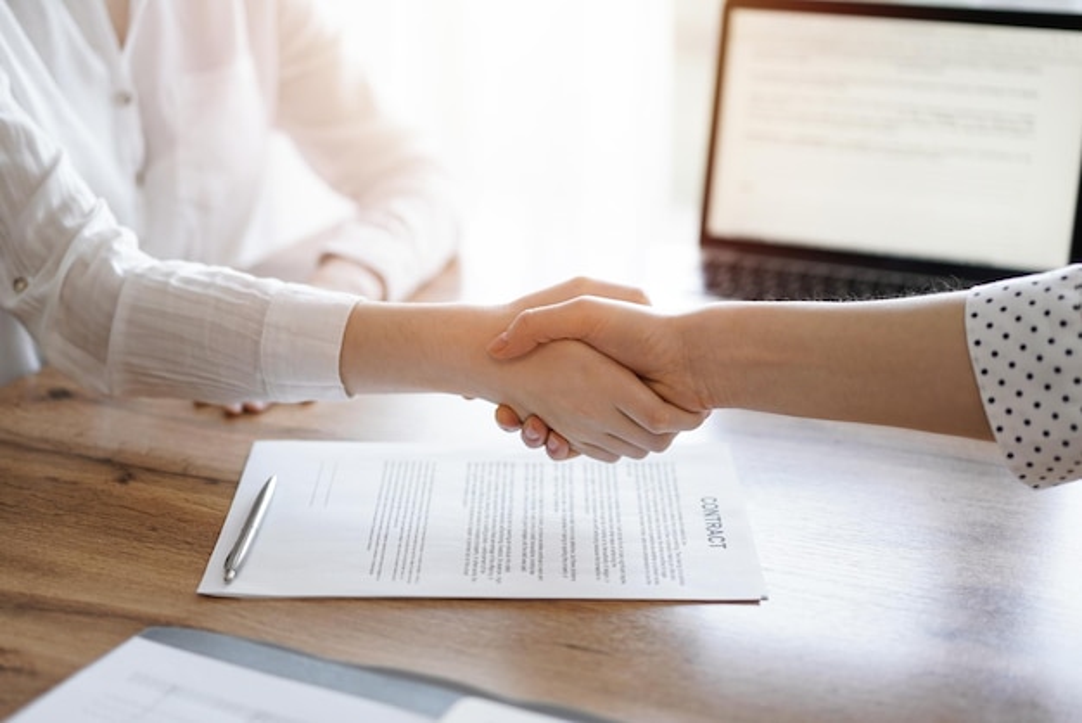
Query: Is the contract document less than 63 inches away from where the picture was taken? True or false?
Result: true
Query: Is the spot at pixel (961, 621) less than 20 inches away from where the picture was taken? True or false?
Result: false
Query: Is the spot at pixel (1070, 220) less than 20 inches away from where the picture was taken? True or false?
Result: false
